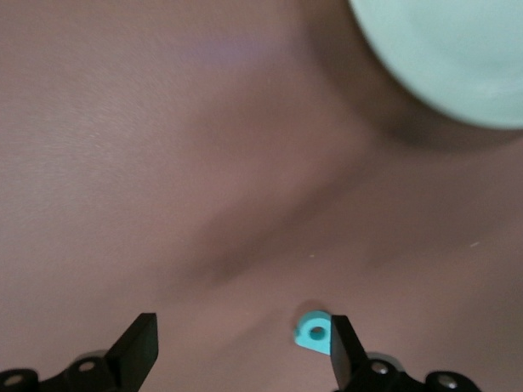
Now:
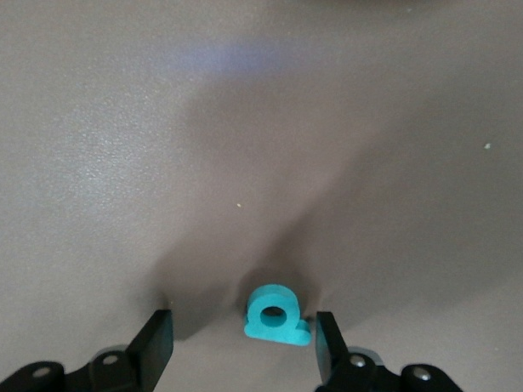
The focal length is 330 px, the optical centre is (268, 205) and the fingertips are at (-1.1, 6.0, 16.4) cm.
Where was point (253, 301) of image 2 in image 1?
[305, 321]
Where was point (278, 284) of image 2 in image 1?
[322, 311]
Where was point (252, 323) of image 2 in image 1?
[303, 336]
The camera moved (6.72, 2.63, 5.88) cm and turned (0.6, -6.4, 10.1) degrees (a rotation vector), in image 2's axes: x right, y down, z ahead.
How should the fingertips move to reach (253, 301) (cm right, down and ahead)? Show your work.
Match in image 1: (305, 321)
Lens distortion: small
Without the rotation = (305, 321) rotated by (-0.6, 6.4, -10.1) degrees = (364, 316)
Disparity in x = 364 - 253 = 111 px
Pixels from centre = 364 - 268 = 96 px
Depth = (focal length * move right - pixels from centre * move ahead) / disparity = (330 * 6.72 - 96 * 5.88) / 111 = (2217.6 - 564.48) / 111 = 1653.12 / 111 = 14.9 cm
Right of the camera = (x - centre x) * depth / focal length = (253 - 268) * 14.9 / 330 = -0.7 cm
Down from the camera = (y - centre y) * depth / focal length = (301 - 205) * 14.9 / 330 = 4.3 cm
From the fingertips = (right, down, depth) - fingertips = (-0.7, 4.3, 14.9) - (-1.1, 6.0, 16.4) = (0.4, -1.7, -1.5) cm
Would closing now pinch that exact spot? maybe
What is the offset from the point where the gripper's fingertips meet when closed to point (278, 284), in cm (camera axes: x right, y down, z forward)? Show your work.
Match in image 1: (322, 311)
Lens distortion: small
Without the rotation = (322, 311) rotated by (-0.6, 6.4, -10.1) degrees = (380, 303)
Disparity in x = 380 - 278 = 102 px
Pixels from centre = 380 - 268 = 112 px
Depth = (focal length * move right - pixels from centre * move ahead) / disparity = (330 * 6.72 - 112 * 5.88) / 102 = (2217.6 - 658.56) / 102 = 1559.04 / 102 = 15.3 cm
Right of the camera = (x - centre x) * depth / focal length = (278 - 268) * 15.3 / 330 = 0.5 cm
Down from the camera = (y - centre y) * depth / focal length = (284 - 205) * 15.3 / 330 = 3.7 cm
From the fingertips = (right, down, depth) - fingertips = (0.5, 3.7, 15.3) - (-1.1, 6.0, 16.4) = (1.6, -2.3, -1.1) cm
Would closing now pinch that exact spot? no
